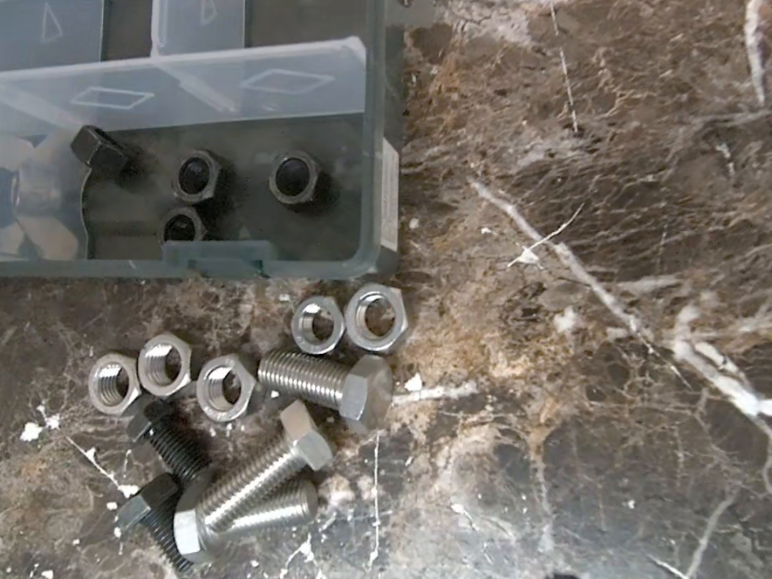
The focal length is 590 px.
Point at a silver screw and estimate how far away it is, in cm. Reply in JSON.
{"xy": [353, 391], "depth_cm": 20.7}
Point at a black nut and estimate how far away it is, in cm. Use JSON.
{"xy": [295, 173], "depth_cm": 23.6}
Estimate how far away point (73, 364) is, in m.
0.261
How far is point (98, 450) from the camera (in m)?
0.254
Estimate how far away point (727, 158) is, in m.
0.210
